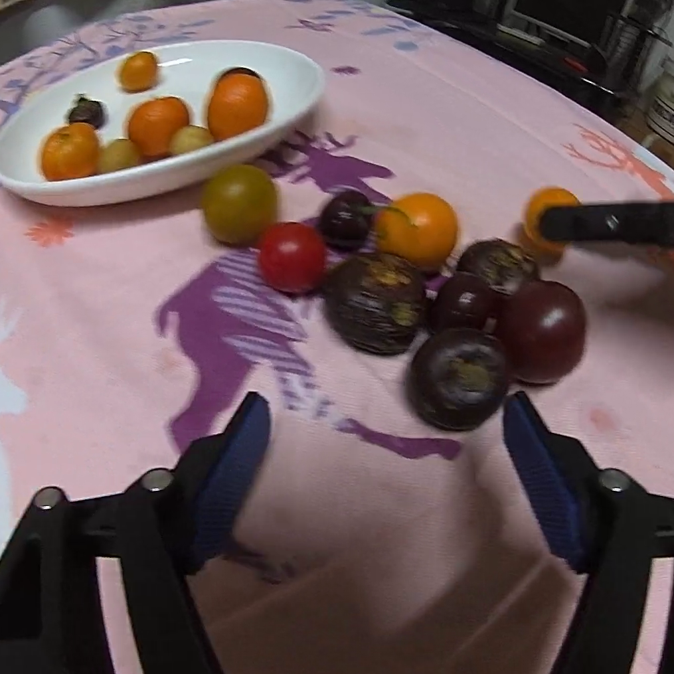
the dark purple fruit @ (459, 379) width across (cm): 3.7
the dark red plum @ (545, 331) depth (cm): 14.5
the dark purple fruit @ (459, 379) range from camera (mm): 137
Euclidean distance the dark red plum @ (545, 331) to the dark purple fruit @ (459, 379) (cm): 3.9
